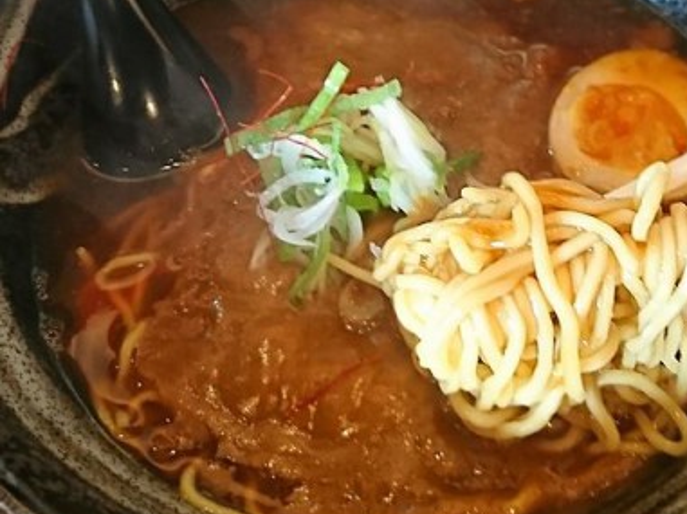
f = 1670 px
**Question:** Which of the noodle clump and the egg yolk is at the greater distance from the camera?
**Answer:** The egg yolk.

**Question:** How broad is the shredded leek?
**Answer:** Approx. 0.048 m.

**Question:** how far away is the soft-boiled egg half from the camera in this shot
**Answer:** Approx. 0.467 m.

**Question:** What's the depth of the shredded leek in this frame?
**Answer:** Approx. 0.432 m.

